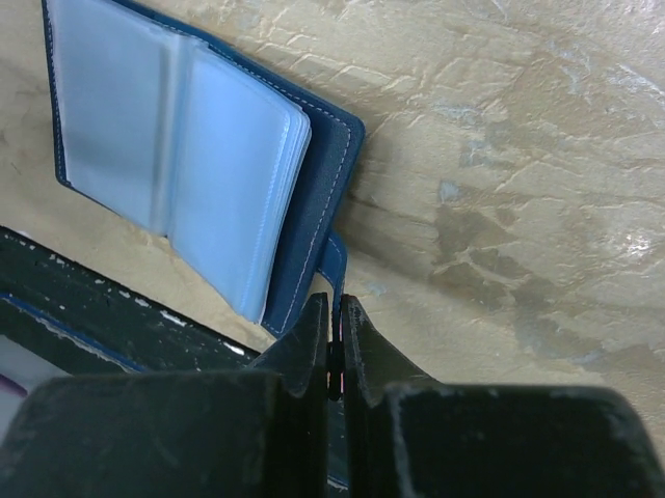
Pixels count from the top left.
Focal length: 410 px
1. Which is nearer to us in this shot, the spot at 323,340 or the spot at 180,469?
the spot at 180,469
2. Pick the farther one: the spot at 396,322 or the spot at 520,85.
the spot at 396,322
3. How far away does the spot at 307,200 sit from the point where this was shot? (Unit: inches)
6.0 inches
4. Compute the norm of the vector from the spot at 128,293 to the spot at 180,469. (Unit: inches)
9.8 inches
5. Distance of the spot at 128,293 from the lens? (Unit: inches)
9.8 inches
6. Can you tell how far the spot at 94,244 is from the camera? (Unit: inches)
9.5 inches
